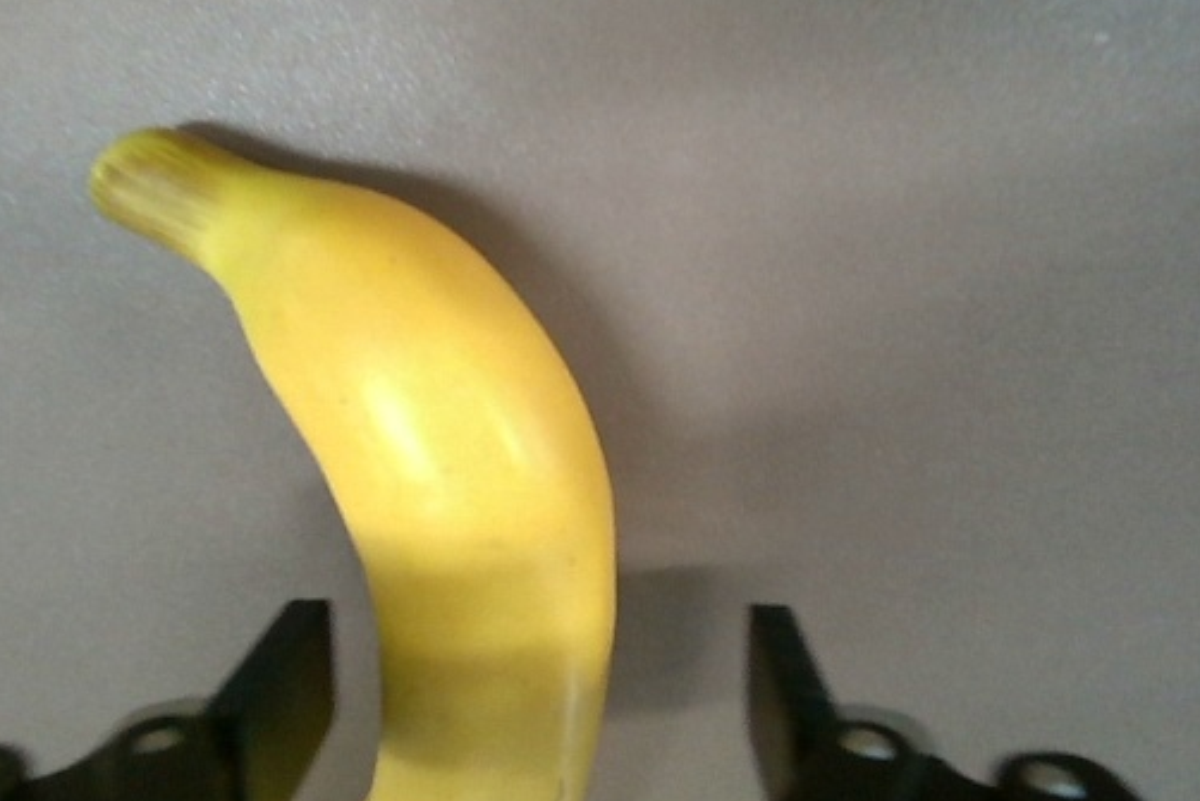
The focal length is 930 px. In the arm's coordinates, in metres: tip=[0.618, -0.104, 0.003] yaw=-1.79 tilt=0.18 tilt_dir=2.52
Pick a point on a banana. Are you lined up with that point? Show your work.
Banana: at (436, 407)
Spot straight below the gripper: (537, 671)
Error right in the picture ≈ -0.007 m
Error up in the picture ≈ 0.060 m
Picture right, in the arm's axes = (cos(yaw), sin(yaw)) = (cos(-1.79), sin(-1.79)) = (-0.217, -0.976)
Picture up, in the arm's axes = (-sin(yaw), cos(yaw)) = (0.976, -0.217)
Move = error right × picture right + error up × picture up = -0.007 × (-0.217, -0.976) + 0.060 × (0.976, -0.217) = (0.060, -0.006) m
New position = tip + move = (0.618, -0.104) + (0.060, -0.006) = (0.678, -0.110) m
Length of the move = √(0.060² + (-0.006)²) = 0.060 m
Lined up (within 0.02 m)? 0.060 ≥ 0.02, so no
